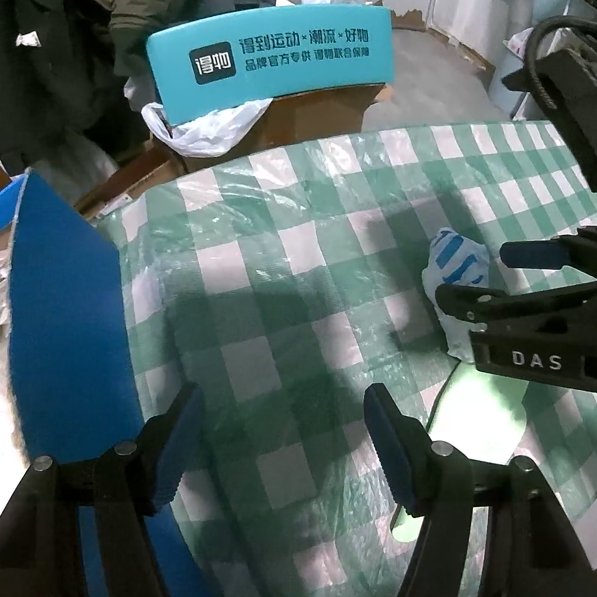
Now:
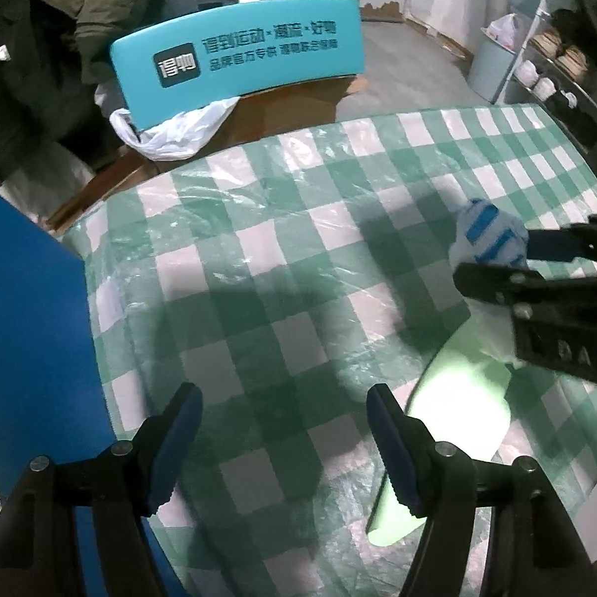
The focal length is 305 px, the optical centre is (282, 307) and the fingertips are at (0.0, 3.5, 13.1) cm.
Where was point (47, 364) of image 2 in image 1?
[84, 352]
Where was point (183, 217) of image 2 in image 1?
[225, 213]
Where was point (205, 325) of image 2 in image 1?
[247, 320]
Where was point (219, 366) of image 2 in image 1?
[259, 360]
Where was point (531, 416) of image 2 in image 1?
[544, 423]
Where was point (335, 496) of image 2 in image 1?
[363, 491]
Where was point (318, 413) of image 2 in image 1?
[353, 410]
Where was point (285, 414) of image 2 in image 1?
[322, 409]
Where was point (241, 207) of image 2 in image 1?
[282, 207]
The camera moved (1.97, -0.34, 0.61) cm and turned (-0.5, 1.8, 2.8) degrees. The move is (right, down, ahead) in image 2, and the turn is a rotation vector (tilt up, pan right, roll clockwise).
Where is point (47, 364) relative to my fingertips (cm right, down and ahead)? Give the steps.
Same point in image 1: (84, 352)
Lens distortion: too large to triangulate
Estimated depth ≈ 12.7 cm
Right of the camera ≈ -12.7 cm
Down from the camera ≈ 3.1 cm
Offset = (right, down, depth) − fingertips = (-12.7, 3.1, 12.7) − (0.0, 3.5, 13.1) = (-12.7, -0.4, -0.4) cm
Between the fingers? no
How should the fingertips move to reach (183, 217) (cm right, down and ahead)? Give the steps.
Same point in image 1: (225, 213)
Lens distortion: too large to triangulate
Estimated depth ≈ 20.5 cm
Right of the camera ≈ -7.2 cm
Down from the camera ≈ -6.5 cm
Offset = (right, down, depth) − fingertips = (-7.2, -6.5, 20.5) − (0.0, 3.5, 13.1) = (-7.2, -10.0, 7.4) cm
Between the fingers? no
